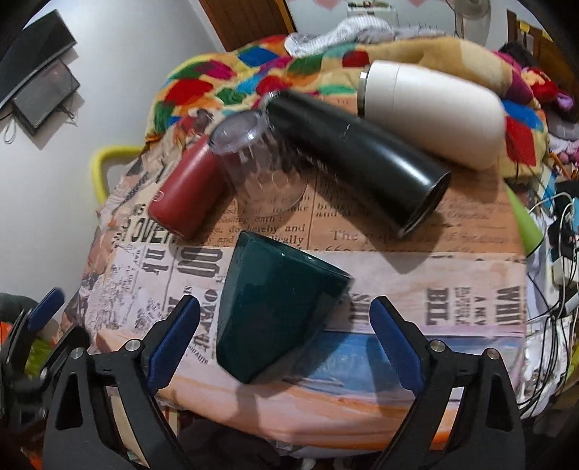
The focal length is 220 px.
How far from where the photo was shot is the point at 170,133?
0.522 m

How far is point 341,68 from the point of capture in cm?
46.1

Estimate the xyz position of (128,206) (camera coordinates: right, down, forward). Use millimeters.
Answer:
(-391, -83, 468)

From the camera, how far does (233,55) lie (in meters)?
0.660

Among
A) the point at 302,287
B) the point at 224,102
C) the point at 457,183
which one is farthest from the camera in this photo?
the point at 224,102

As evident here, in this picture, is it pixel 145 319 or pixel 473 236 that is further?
pixel 145 319

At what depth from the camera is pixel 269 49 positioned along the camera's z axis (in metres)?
0.665

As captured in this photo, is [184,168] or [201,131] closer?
[184,168]

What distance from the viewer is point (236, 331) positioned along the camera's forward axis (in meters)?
0.109

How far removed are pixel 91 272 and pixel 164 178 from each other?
33.5 cm

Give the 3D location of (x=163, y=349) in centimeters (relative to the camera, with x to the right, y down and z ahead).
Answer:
(-4.4, 4.1, 6.8)

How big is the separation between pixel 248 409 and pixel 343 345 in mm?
93

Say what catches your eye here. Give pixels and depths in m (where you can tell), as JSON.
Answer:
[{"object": "dark green cup", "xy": [274, 310], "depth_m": 0.102}, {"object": "white flask", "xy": [434, 108], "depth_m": 0.124}, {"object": "black flask", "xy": [355, 162], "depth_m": 0.141}, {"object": "newspaper-print table", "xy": [434, 282], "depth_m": 0.136}, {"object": "clear glass", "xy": [261, 169]}, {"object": "red bottle", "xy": [188, 191], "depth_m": 0.197}]

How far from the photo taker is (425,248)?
148 mm

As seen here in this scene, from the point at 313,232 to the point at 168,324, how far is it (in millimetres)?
137

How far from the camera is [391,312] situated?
3.55 inches

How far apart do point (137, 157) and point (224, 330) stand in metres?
1.523

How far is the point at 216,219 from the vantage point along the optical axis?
0.232 meters
